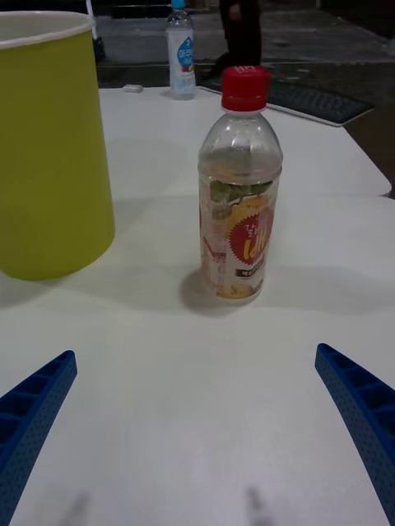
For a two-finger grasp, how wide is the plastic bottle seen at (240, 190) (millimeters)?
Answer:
About 64 mm.
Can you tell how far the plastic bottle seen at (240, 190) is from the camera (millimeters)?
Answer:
About 244 mm.
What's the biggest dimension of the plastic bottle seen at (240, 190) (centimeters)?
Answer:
About 20.5 cm.
